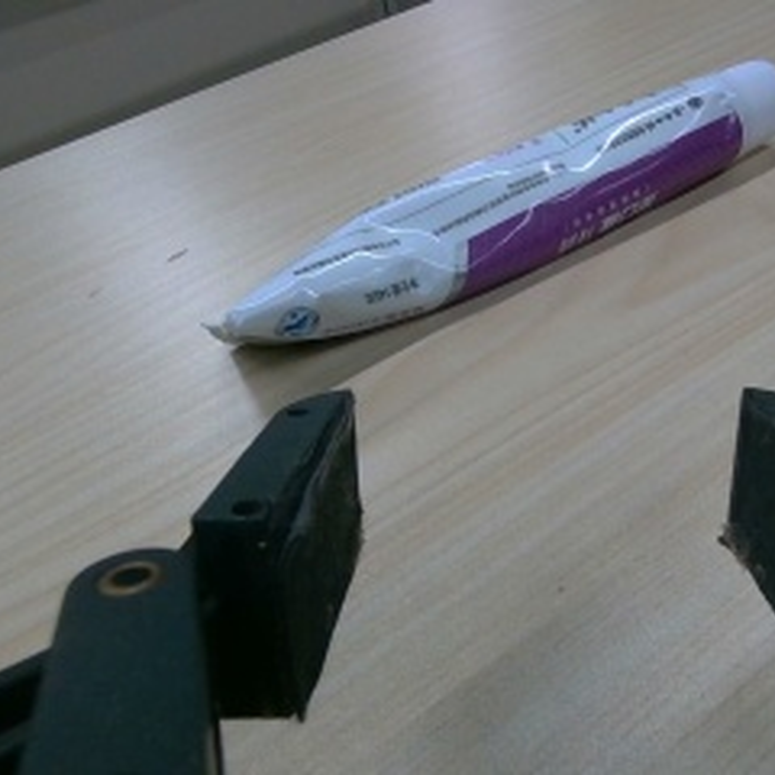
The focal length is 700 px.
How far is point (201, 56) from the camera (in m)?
1.416
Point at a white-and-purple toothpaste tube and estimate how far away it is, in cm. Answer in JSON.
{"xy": [518, 195], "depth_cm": 20.5}
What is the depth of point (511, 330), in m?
0.197
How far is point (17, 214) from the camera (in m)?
0.326
